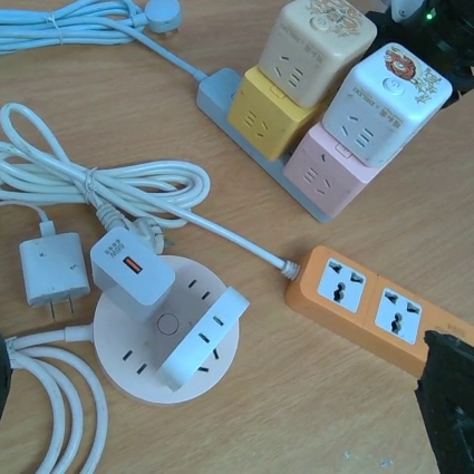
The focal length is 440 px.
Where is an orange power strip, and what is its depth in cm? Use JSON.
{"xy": [337, 292], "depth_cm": 33.6}
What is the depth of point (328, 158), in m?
0.326
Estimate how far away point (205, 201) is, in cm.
38.0
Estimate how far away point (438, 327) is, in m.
0.336
